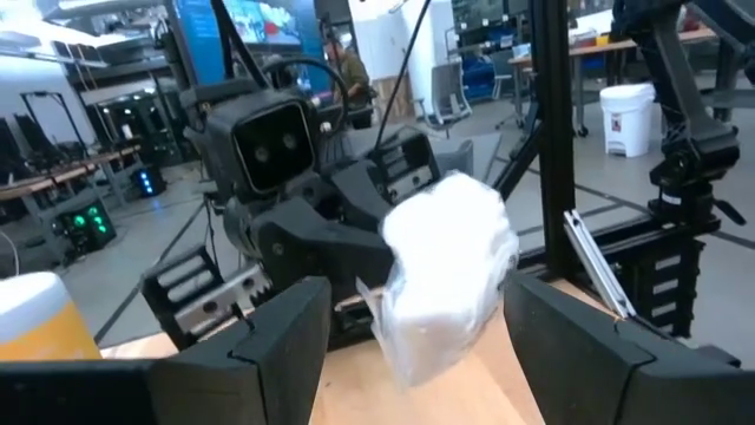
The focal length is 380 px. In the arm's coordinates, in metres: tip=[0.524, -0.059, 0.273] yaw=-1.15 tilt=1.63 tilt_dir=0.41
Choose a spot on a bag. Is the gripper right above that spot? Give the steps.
Bag: at (448, 270)
Going straight down, the gripper lands at: (424, 320)
Offset right in the picture ≈ 0.010 m
Offset up in the picture ≈ 0.011 m
Picture right, in the arm's axes = (cos(yaw), sin(yaw)) = (cos(-1.15), sin(-1.15)) = (0.408, -0.913)
Picture up, in the arm's axes = (-sin(yaw), cos(yaw)) = (0.913, 0.408)
Move = offset right × picture right + offset up × picture up = 0.010 × (0.408, -0.913) + 0.011 × (0.913, 0.408) = (0.014, -0.005) m
Goal = tip + move = (0.524, -0.059) + (0.014, -0.005) = (0.538, -0.064) m
Distance to move = √(0.014² + (-0.005)²) = 0.015 m
Lined up (within 0.02 m)? 0.015 < 0.02, so yes
